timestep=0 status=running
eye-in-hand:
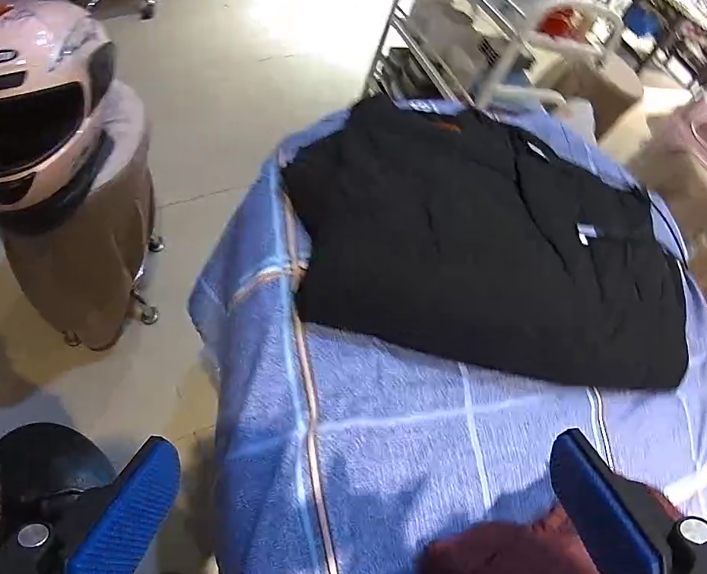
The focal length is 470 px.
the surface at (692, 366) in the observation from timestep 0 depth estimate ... 50.2 cm
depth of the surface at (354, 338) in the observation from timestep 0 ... 41.7 cm
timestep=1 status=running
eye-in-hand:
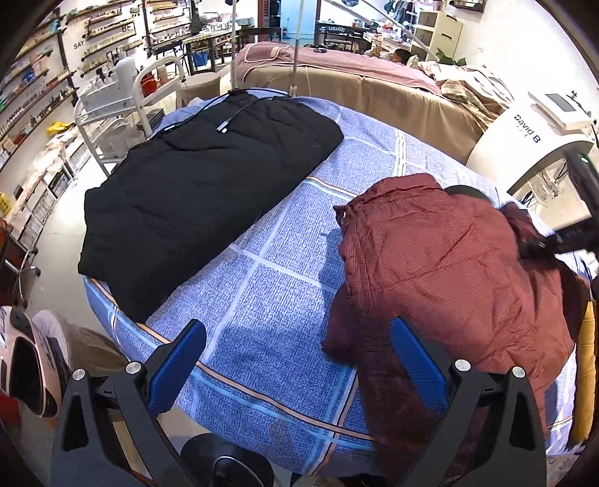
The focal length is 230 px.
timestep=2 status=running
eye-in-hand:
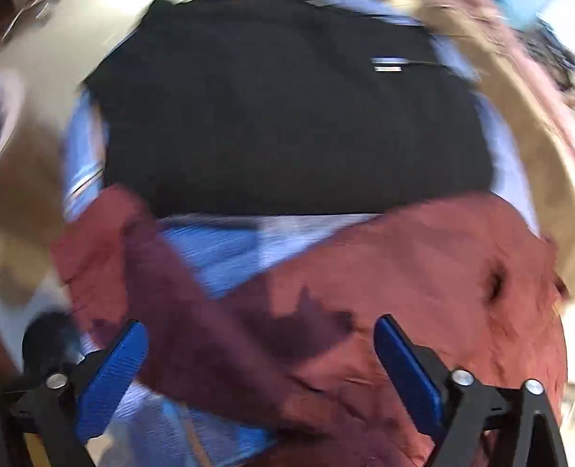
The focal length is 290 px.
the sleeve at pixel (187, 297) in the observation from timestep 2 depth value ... 15.4 cm
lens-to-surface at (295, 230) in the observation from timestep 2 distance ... 25.8 cm
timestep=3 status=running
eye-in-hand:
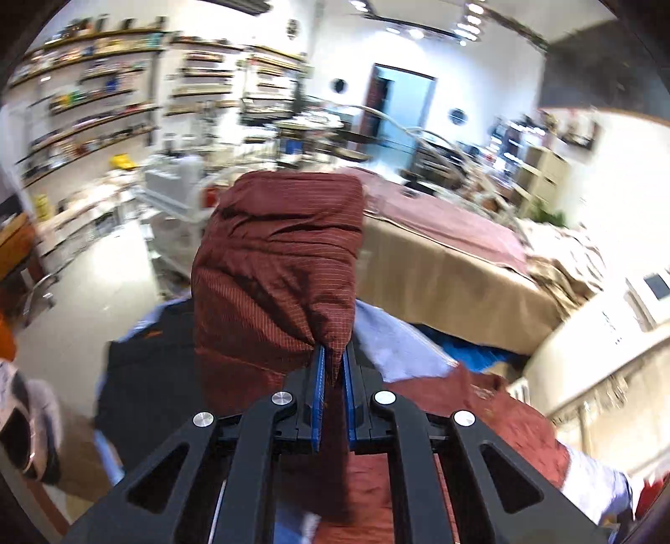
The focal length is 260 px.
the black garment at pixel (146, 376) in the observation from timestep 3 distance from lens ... 32.3 cm
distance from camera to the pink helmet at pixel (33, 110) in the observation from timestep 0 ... 45.6 cm
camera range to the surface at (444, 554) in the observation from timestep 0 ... 30.6 cm
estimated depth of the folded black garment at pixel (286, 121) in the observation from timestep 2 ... 24.6 cm
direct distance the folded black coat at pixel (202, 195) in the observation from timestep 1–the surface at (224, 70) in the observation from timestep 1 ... 365.1 cm
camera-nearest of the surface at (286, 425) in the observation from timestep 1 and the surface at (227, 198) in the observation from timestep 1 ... the surface at (286, 425) in the observation from timestep 1
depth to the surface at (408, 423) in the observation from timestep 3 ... 6.1 cm
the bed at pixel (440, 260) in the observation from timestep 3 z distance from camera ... 100.6 cm
